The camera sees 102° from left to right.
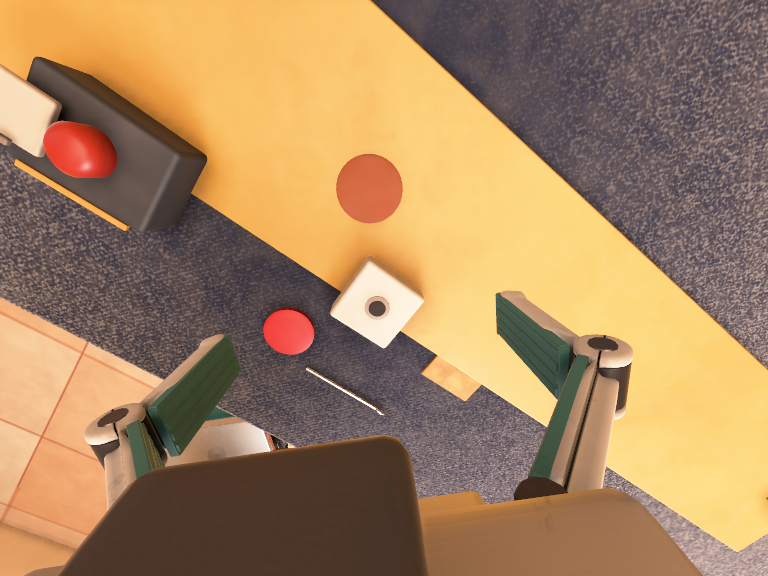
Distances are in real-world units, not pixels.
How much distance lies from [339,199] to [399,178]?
0.250 feet

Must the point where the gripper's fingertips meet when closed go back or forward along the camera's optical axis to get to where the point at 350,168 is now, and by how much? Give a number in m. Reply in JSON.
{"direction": "forward", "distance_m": 0.191}

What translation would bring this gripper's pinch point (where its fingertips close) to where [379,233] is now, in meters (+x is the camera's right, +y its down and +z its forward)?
(0.005, -0.093, 0.220)

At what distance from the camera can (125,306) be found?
0.42m

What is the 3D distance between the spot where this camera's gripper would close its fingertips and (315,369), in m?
0.32

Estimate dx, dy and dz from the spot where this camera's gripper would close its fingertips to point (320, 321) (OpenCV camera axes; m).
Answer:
(-0.079, 0.023, 0.266)

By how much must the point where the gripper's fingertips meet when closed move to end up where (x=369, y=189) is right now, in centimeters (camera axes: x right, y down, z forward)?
(-0.7, -14.3, 20.0)

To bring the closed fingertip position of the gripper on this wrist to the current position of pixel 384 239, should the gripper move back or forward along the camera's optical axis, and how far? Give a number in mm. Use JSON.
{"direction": "forward", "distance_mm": 222}

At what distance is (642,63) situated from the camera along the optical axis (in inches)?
13.48

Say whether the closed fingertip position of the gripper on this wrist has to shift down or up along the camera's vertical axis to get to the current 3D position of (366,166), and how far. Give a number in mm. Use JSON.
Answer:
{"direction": "up", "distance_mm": 167}

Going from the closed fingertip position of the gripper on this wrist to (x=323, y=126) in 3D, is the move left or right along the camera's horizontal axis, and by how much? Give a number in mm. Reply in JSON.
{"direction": "left", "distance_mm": 58}

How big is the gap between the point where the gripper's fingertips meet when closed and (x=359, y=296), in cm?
21.9

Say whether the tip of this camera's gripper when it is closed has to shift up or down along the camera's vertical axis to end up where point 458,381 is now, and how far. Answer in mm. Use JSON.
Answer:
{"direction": "down", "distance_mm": 118}

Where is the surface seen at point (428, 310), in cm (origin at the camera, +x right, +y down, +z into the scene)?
(6.2, 3.1, 42.8)

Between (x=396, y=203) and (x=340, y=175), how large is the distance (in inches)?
2.91

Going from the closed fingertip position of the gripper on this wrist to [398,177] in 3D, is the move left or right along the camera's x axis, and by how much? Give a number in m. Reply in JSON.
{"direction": "right", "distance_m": 0.028}

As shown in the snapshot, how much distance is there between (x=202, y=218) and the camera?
1.262 feet

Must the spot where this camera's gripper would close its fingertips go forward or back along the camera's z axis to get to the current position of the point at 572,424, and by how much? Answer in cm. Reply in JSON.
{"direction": "back", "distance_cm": 9.2}

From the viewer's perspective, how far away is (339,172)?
1.197ft

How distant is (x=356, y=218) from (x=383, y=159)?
0.07 metres
